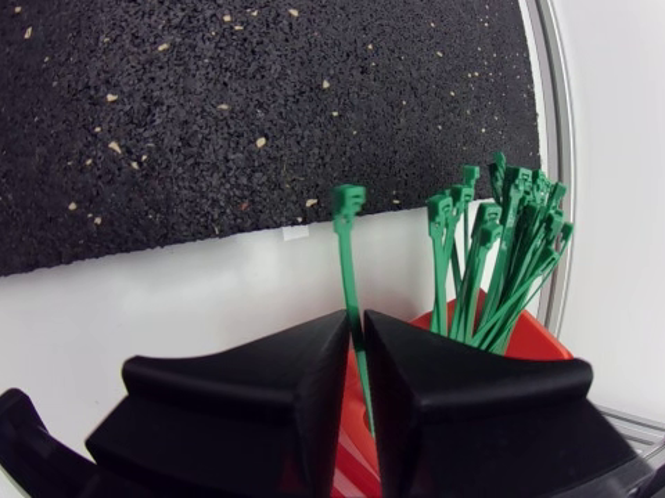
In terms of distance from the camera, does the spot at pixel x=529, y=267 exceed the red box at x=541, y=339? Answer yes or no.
No.

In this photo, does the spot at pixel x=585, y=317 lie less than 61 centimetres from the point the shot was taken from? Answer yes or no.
Yes.

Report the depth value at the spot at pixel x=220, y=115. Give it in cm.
Around 11.9 centimetres.

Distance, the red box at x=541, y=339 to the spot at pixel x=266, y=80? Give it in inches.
Around 8.3 inches.

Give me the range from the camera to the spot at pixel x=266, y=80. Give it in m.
Around 0.126 metres.

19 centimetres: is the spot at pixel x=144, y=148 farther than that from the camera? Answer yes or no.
No.

